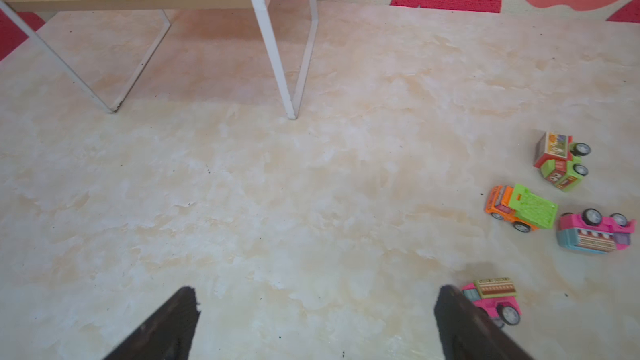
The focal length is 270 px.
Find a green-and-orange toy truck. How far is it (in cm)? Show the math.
Pixel: (514, 205)
Edges: (513, 225), (530, 192)
Size in the image = sqrt((530 - 513)^2 + (225 - 192)^2) = 37 px
Actual size: about 3.5 cm
Depth = focal length * actual size / size in the image = 270 * 3.5 / 37 = 25.5 cm
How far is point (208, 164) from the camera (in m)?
0.347
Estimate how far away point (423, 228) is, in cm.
28.1
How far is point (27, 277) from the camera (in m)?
0.295
